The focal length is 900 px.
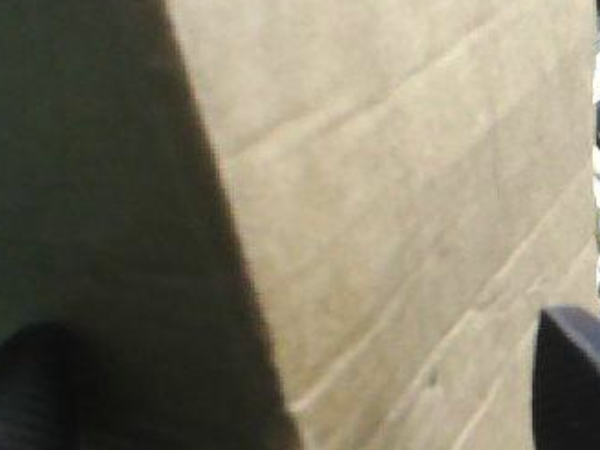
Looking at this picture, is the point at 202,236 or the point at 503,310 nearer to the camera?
the point at 202,236

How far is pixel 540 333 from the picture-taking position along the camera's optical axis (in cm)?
11.6

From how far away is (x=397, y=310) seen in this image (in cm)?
13.3

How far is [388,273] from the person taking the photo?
0.130 m

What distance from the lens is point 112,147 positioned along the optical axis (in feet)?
0.323

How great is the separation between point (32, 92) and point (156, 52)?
2.0 centimetres

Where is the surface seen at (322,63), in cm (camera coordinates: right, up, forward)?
(0.3, 2.0, 11.2)

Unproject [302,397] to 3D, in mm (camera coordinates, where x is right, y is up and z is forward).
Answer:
(0, -21, 112)

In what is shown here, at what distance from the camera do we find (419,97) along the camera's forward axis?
136 millimetres

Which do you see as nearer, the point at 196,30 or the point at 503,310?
the point at 196,30

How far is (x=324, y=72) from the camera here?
0.112 m

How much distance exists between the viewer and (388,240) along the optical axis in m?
0.129

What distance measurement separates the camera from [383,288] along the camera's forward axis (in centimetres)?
12.9

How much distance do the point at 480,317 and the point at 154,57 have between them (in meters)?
0.090

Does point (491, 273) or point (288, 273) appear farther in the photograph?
point (491, 273)

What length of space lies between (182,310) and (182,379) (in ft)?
0.036

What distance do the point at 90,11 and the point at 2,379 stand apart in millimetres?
41

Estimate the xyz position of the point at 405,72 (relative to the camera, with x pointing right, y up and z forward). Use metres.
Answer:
(0.015, 0.022, 0.130)

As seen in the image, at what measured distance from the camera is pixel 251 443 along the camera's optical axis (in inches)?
4.40

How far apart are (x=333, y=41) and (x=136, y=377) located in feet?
0.162

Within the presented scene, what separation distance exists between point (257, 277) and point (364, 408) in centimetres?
3.3
